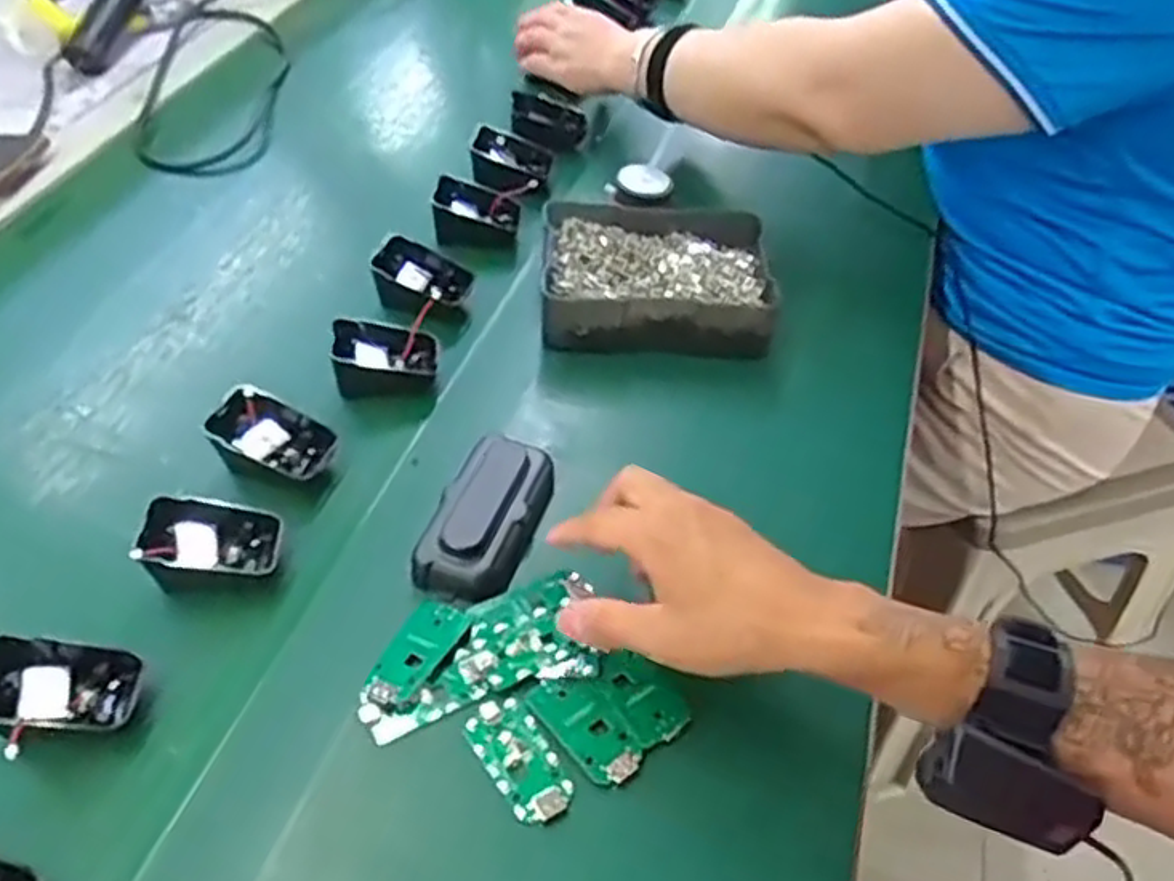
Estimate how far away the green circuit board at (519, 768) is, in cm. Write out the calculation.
Edge pixels: (483, 703), (557, 818)
Actual span ≈ 6.5 cm
Span in pixels = √((557 − 483)² + (818 − 703)²) = 137 px
Focal length ≈ 920 px
Distance from the camera = focal length × actual span ÷ span in pixels = 920 × 6.5 ÷ 137 = 43.6 cm
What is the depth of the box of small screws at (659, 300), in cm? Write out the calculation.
Edge pixels: (542, 280), (777, 290)
Actual span ≈ 16.8 cm
Span in pixels = √((777 − 542)² + (290 − 280)²) = 235 px
Distance from the camera = focal length × actual span ÷ span in pixels = 920 × 16.8 ÷ 235 = 65.8 cm
